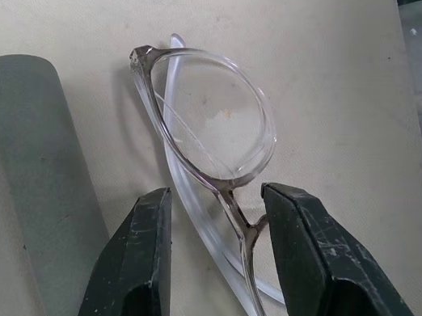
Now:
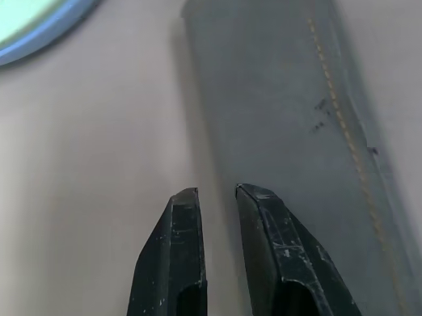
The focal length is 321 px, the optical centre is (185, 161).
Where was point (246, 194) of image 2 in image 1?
on the gripper
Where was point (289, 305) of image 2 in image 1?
on the gripper
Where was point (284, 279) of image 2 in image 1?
on the gripper
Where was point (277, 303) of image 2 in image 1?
on the gripper
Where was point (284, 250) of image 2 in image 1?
on the gripper
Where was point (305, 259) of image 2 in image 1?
on the gripper
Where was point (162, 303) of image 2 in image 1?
on the gripper
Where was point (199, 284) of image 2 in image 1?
on the gripper
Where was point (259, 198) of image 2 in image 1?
on the gripper
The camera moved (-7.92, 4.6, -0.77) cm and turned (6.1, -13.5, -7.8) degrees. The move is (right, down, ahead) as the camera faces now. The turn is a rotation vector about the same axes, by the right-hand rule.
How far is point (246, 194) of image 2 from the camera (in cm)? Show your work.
Same point in image 1: it moves with the camera, so can't triangulate
Estimated depth ≈ 8.9 cm
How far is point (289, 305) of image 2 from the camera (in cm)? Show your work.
Same point in image 1: it moves with the camera, so can't triangulate
Estimated depth ≈ 6.4 cm
